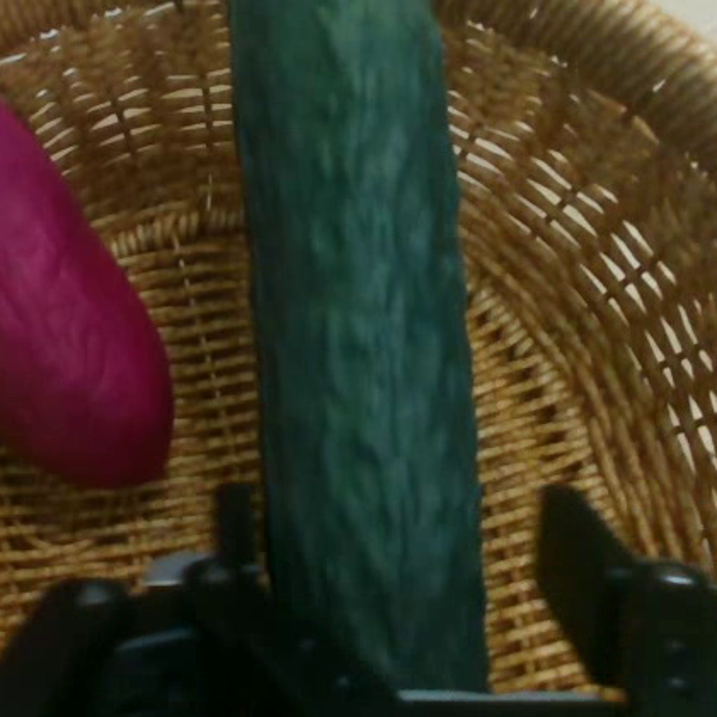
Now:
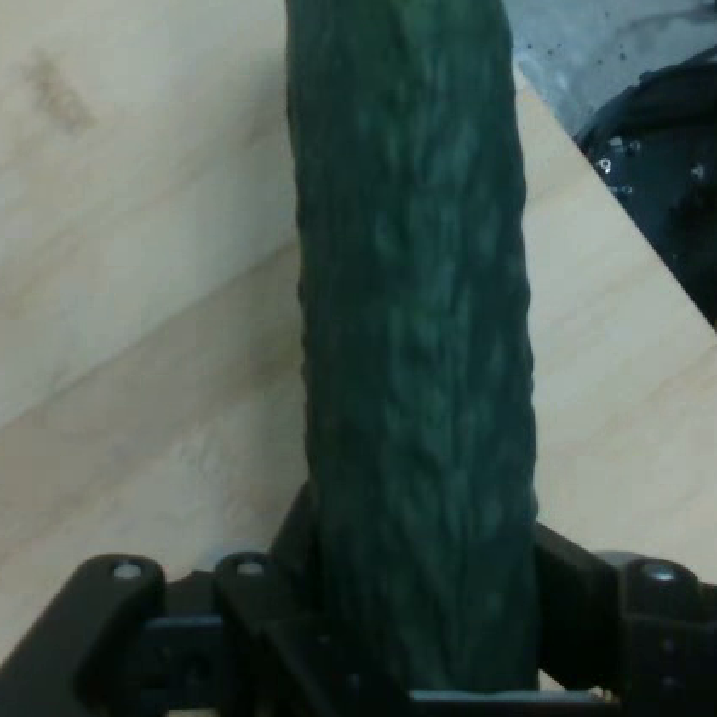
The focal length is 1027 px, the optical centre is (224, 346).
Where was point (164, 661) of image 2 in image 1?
moved
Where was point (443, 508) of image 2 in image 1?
moved
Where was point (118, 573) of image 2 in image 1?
on the gripper
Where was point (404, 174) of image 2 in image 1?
moved
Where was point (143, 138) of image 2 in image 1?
out of view
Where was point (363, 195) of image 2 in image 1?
moved
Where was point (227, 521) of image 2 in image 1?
out of view
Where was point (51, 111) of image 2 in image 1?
out of view
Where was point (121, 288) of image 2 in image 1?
out of view
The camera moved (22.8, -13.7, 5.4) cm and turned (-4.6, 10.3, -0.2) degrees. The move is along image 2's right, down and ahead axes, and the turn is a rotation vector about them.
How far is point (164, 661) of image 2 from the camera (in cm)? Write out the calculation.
Same point in image 1: it moved, so can't triangulate
Estimated depth ≈ 12.7 cm
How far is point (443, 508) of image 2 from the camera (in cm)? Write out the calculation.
Same point in image 1: it moved, so can't triangulate
Estimated depth ≈ 13.4 cm
